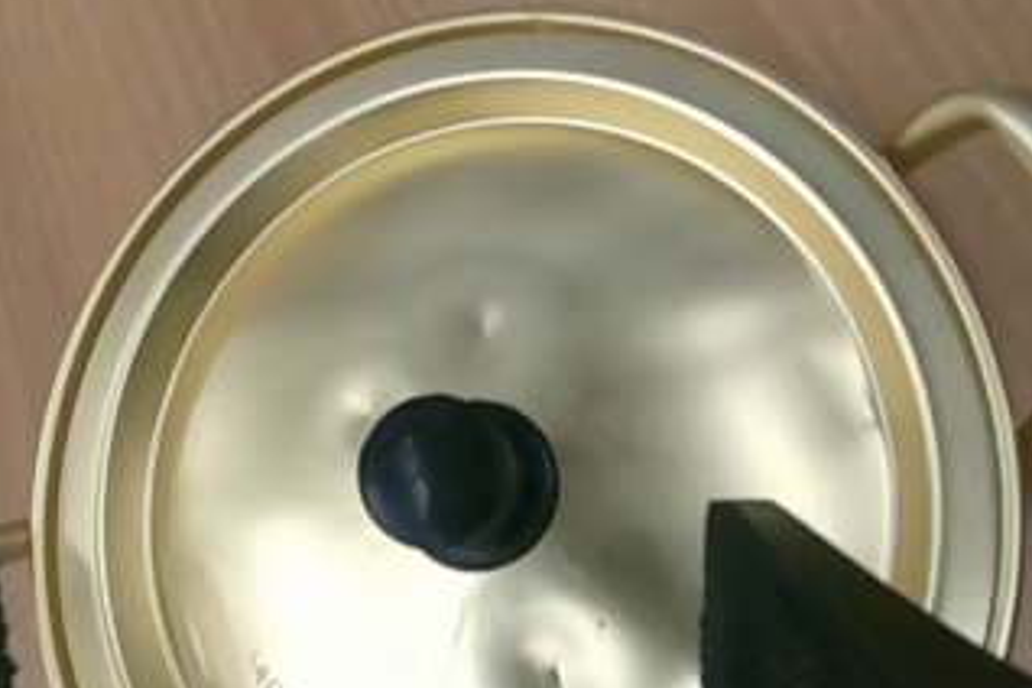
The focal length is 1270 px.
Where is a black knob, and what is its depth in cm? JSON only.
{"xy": [452, 475], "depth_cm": 18.2}
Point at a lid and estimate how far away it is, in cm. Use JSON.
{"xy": [517, 290], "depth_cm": 23.4}
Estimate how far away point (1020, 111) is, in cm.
18.7
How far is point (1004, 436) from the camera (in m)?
0.194
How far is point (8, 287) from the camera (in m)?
0.345
